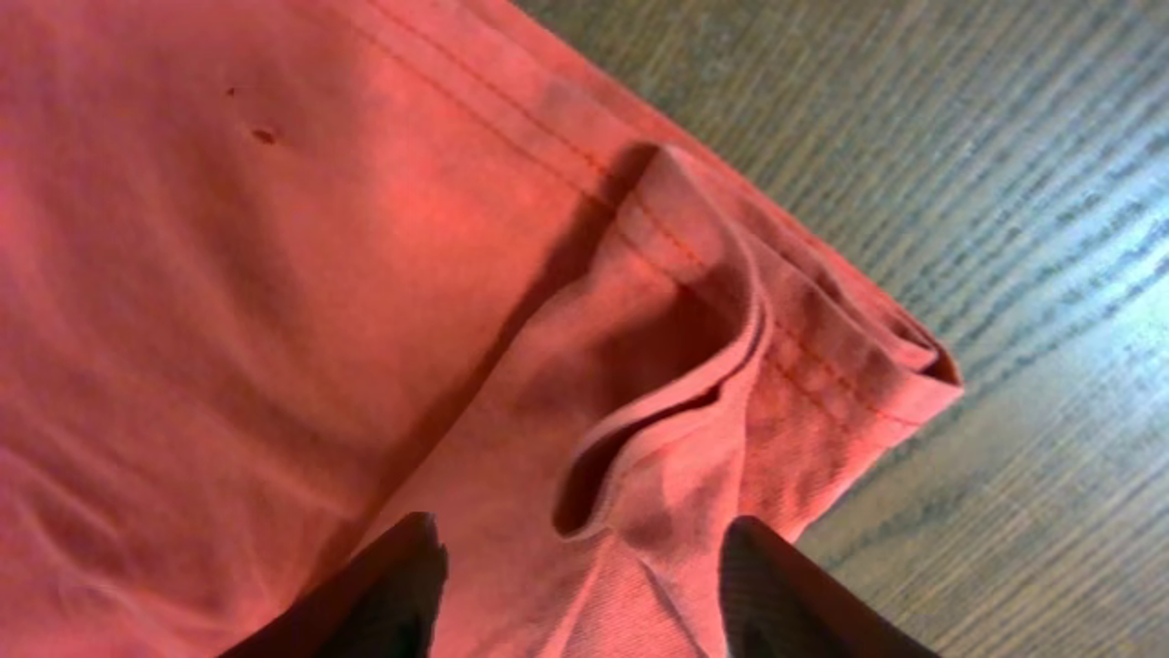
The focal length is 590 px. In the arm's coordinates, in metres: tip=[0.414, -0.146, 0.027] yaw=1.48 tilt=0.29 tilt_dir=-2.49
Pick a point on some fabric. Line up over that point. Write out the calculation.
Fabric: at (399, 286)
Going straight down, the gripper lands at: (599, 485)
Offset right in the picture ≈ -0.047 m
Offset up in the picture ≈ 0.036 m
Picture right, in the arm's axes = (cos(yaw), sin(yaw)) = (cos(1.48), sin(1.48)) = (0.091, 0.996)
Picture up, in the arm's axes = (-sin(yaw), cos(yaw)) = (-0.996, 0.091)
Move = offset right × picture right + offset up × picture up = -0.047 × (0.091, 0.996) + 0.036 × (-0.996, 0.091) = (-0.040, -0.044) m
New position = tip + move = (0.414, -0.146) + (-0.040, -0.044) = (0.374, -0.190) m
Distance to move = √((-0.040)² + (-0.044)²) = 0.059 m
Already lined up (within 0.02 m)? 0.059 ≥ 0.02, so no
